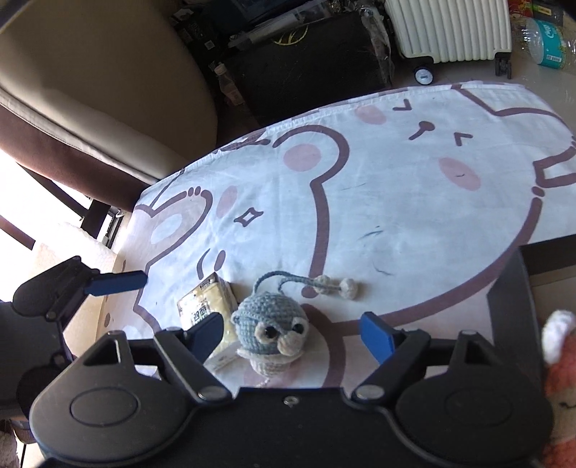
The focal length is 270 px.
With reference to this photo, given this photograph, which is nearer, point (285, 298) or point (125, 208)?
point (285, 298)

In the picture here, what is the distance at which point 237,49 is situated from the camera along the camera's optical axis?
1.785 ft

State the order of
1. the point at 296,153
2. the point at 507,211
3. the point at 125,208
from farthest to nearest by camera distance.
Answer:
the point at 125,208 → the point at 296,153 → the point at 507,211

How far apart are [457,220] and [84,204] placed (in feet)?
2.199

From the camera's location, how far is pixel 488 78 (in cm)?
46.8

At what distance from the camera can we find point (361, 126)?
0.283m

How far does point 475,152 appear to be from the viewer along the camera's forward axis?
0.687 feet

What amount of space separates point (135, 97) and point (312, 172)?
1.299 feet

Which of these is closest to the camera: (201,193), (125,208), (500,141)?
(500,141)

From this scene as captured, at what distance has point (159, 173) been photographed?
433mm

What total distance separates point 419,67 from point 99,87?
0.718 meters

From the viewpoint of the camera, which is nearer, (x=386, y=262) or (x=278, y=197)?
(x=386, y=262)

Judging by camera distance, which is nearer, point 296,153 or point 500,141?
point 500,141

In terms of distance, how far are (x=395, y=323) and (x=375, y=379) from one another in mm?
124

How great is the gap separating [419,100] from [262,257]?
265mm

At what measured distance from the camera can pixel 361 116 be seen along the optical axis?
0.290 m

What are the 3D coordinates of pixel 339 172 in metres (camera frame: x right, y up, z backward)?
(0.047, 0.080, -0.266)

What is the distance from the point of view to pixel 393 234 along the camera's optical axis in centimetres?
20.8

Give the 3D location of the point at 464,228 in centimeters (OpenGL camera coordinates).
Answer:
(13.7, 1.7, -18.3)

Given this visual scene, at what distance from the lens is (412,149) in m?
0.243

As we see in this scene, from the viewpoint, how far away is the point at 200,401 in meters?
0.052

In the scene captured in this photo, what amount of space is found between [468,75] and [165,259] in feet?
2.715

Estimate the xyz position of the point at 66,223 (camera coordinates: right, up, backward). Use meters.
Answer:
(-0.346, 0.041, -0.297)
